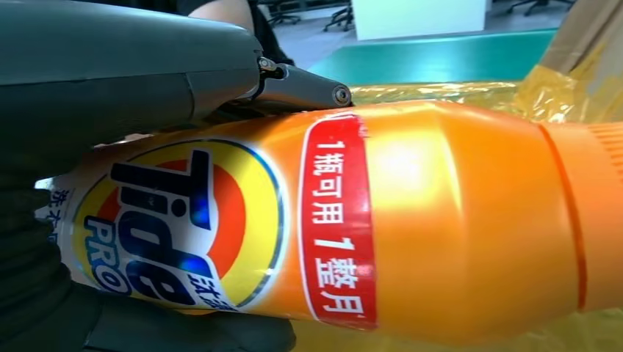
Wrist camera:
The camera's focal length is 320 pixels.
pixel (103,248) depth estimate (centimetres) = 7.4
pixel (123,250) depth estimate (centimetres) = 7.4
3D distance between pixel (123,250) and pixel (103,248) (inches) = 0.2
